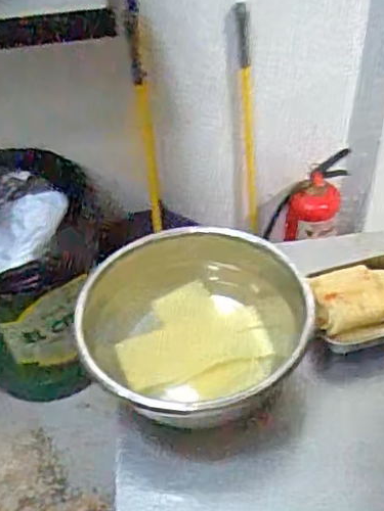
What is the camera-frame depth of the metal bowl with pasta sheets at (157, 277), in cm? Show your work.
Edge pixels: (72, 324), (315, 324)
Actual size across the line of sight ≈ 29.3 cm
Apparent size = 315 − 72 = 243 px
Focal length ≈ 630 px
Depth = focal length × actual size / apparent size = 630 × 29.3 / 243 = 76.0 cm
